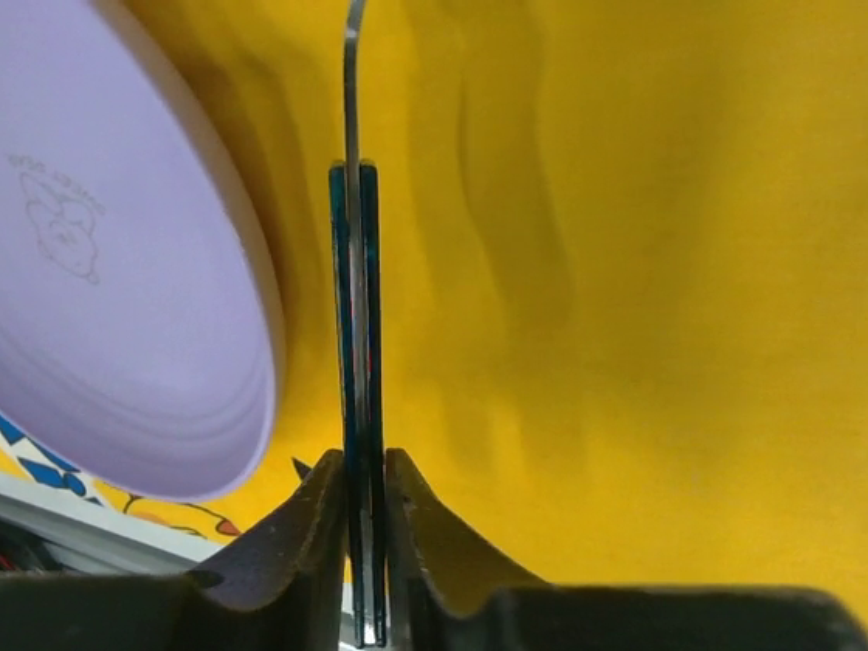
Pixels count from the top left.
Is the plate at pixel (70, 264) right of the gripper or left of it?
Left.
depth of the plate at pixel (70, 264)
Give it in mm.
208 millimetres.
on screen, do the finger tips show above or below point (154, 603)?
Above.
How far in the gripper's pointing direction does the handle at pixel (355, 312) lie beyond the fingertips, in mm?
6 millimetres.
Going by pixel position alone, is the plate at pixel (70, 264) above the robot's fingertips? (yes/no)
Yes.
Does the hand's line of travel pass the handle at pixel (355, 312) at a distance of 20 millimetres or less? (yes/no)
No.
